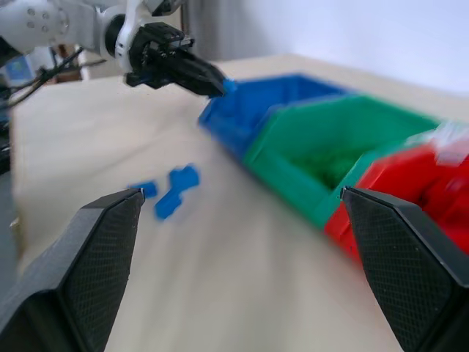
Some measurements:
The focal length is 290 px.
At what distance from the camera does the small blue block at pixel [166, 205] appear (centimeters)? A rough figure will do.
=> 27 cm
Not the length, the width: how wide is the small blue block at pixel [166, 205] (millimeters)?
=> 17 mm
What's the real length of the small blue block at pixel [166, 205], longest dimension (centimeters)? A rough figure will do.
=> 3 cm
